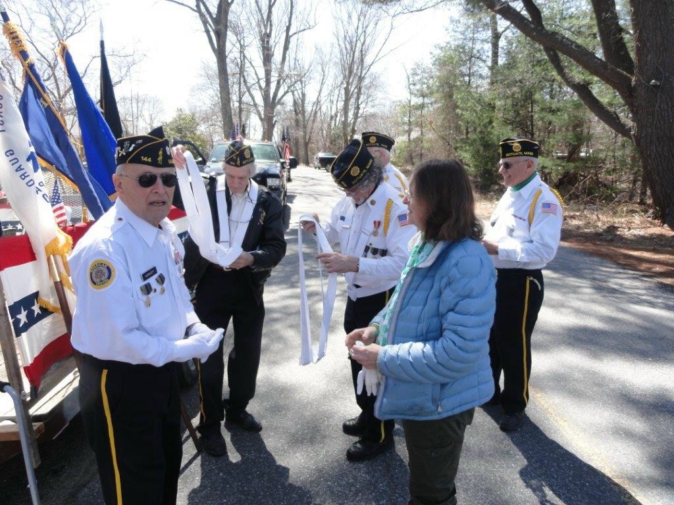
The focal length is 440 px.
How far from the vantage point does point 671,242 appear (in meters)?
9.55

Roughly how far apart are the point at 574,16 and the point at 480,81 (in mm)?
7320

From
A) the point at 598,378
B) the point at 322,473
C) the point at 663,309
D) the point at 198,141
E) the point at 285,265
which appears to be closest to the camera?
the point at 322,473

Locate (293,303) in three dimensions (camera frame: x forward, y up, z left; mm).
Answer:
(5797, -669, 566)

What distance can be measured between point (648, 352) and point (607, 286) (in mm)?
2472

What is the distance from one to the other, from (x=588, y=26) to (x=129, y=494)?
1547cm

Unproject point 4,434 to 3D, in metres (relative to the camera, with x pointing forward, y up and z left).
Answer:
(2.38, -0.98, 1.79)

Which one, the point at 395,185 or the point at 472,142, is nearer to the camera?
the point at 395,185

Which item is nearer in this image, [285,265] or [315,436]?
[315,436]

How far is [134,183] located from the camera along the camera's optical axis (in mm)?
1913

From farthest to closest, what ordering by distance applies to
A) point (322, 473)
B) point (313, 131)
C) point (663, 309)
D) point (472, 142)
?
point (313, 131)
point (472, 142)
point (663, 309)
point (322, 473)

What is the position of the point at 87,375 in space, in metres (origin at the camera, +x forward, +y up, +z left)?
(1.84, -0.51, 1.04)

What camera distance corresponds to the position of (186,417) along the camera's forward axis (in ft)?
9.14

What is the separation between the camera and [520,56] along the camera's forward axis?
52.0ft

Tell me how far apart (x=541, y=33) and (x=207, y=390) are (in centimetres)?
1166

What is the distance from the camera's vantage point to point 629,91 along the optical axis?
33.9 feet

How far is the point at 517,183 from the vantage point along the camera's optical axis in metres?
3.24

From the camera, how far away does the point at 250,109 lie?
43.1 metres

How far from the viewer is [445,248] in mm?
1783

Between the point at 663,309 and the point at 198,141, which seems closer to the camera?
the point at 663,309

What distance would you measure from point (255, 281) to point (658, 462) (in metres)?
2.89

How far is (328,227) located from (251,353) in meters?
1.08

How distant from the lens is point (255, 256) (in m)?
2.88
